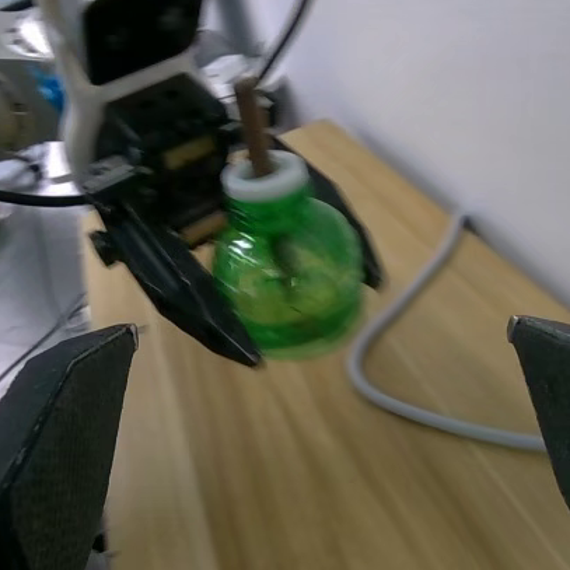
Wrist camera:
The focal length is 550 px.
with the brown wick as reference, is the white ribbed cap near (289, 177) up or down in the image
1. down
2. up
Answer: 1. down
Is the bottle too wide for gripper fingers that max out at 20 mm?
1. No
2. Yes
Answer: 2. Yes
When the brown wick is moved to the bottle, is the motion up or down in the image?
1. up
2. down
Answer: 2. down
